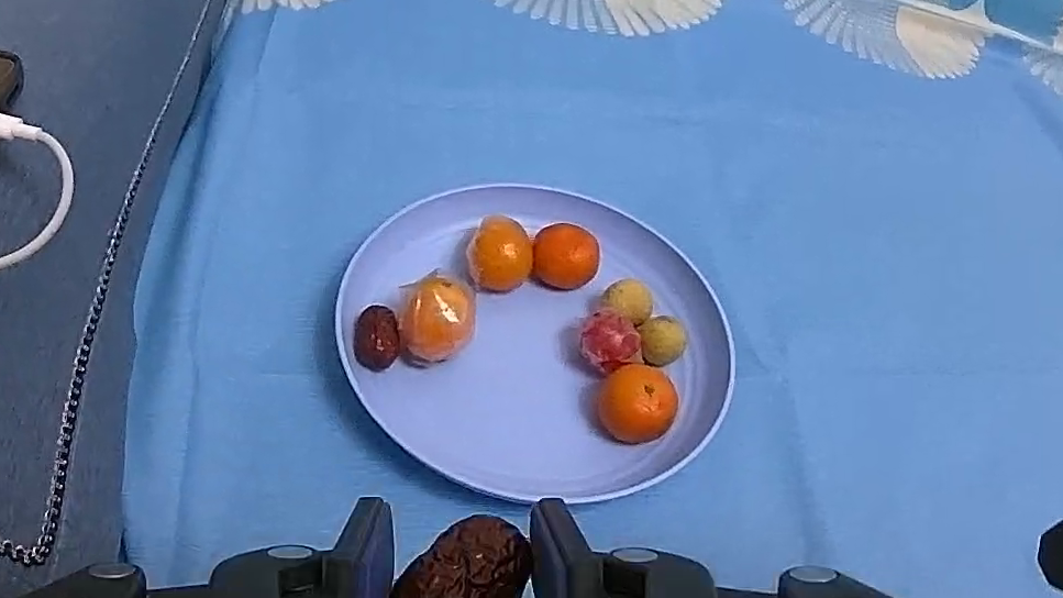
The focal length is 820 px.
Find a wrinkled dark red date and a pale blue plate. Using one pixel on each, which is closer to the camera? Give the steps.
Wrinkled dark red date: pixel (462, 589), depth ≈ 12.9 cm
Pale blue plate: pixel (498, 420), depth ≈ 38.7 cm
Comparison: 12.9 < 38.7
Closer to the camera: wrinkled dark red date
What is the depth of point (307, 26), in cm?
58.5
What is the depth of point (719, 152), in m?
0.540
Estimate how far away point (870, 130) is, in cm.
58.0
